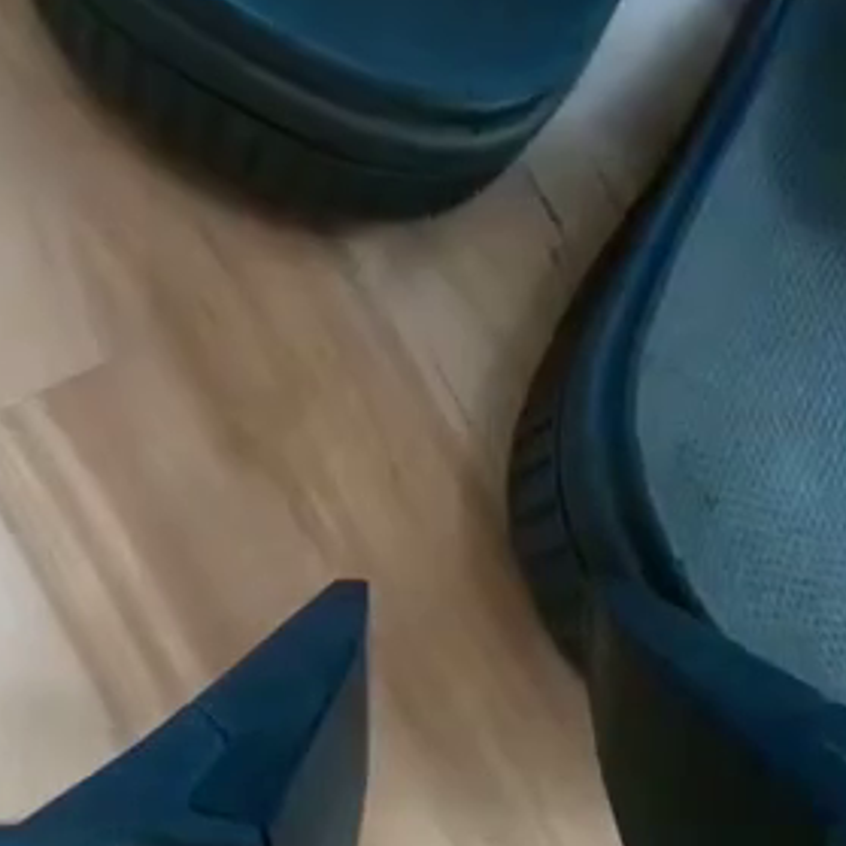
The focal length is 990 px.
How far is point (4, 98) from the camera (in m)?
0.132
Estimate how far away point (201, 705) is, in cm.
7.4
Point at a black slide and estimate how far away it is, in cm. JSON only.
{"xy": [344, 43], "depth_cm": 12.0}
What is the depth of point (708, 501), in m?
0.127
